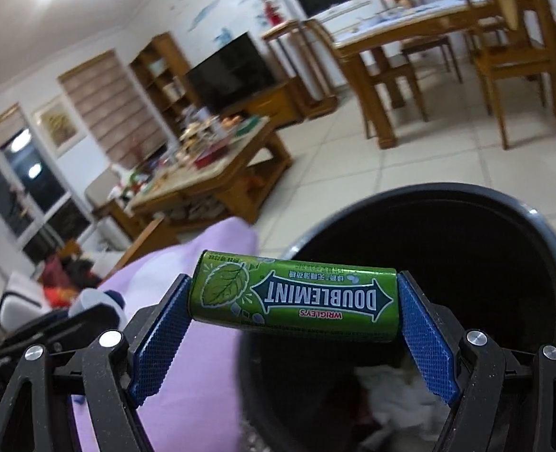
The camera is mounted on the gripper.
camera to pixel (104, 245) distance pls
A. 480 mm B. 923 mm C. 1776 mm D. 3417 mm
D
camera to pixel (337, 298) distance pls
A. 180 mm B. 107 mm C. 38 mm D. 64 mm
B
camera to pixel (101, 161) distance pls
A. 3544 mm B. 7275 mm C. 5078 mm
A
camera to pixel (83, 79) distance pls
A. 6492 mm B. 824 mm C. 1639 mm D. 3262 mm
D
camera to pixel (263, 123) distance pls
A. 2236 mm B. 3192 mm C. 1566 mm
A
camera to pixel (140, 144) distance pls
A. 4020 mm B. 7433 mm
A
